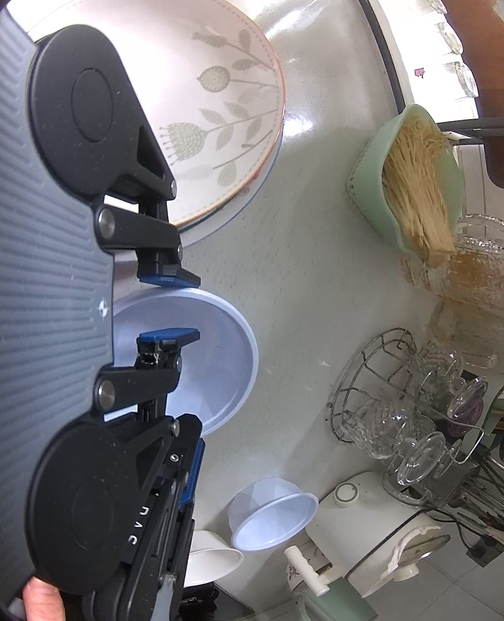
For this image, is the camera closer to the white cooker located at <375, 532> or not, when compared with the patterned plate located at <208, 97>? No.
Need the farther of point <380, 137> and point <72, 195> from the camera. Point <380, 137>.
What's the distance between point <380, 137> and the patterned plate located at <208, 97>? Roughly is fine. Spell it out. One hundred fifty-one millimetres.
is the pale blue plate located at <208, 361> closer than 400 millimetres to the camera Yes.
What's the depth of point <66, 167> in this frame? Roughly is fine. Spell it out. Forty-three millimetres.
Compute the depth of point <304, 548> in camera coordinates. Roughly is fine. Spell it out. Four hundred sixteen millimetres.
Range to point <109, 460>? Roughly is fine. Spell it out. Fifty-six millimetres.
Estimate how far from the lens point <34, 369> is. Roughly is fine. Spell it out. Thirty-nine millimetres.
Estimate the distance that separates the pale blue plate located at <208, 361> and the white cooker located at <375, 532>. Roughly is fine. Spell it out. Three hundred fifty-three millimetres.
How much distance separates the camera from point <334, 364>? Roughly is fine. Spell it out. Three hundred six millimetres.
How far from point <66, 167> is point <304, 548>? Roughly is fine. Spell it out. Six hundred twenty-eight millimetres.
